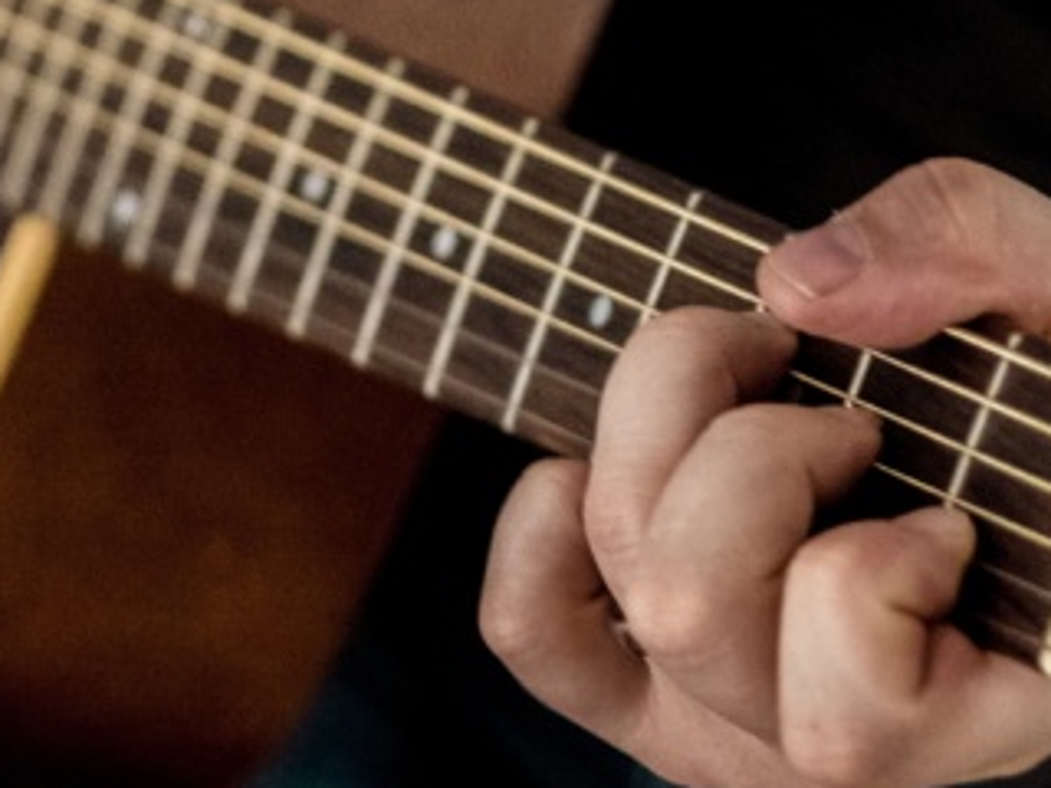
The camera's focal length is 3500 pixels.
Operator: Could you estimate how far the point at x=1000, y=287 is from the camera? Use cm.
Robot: 45.0 cm
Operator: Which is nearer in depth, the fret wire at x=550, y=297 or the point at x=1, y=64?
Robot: the fret wire at x=550, y=297
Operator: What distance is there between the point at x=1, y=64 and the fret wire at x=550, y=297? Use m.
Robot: 0.173 m
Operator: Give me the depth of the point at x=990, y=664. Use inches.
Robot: 18.1 in
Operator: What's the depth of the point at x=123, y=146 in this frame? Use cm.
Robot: 60.4 cm
